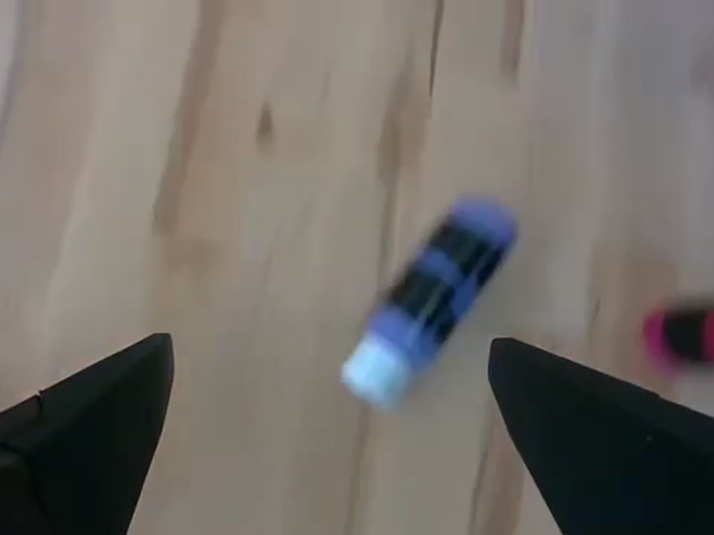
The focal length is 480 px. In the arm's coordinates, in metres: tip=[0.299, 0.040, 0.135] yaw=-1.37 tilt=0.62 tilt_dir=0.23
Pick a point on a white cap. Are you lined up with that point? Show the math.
White cap: pixel (377, 372)
Spot straight below the gripper: (318, 383)
Gap right in the image ≈ 0.023 m
Gap up in the image ≈ 0.003 m
Image right, in the arm's axes = (cos(yaw), sin(yaw)) = (cos(-1.37), sin(-1.37)) = (0.199, -0.980)
Image up, in the arm's axes = (-sin(yaw), cos(yaw)) = (0.980, 0.199)
Move = gap right × image right + gap up × image up = 0.023 × (0.199, -0.980) + 0.003 × (0.980, 0.199) = (0.008, -0.022) m
Goal = tip + move = (0.299, 0.040) + (0.008, -0.022) = (0.307, 0.018) m
Distance to move = √(0.008² + (-0.022)²) = 0.023 m
Lined up (within 0.02 m)? 0.023 ≥ 0.02, so no
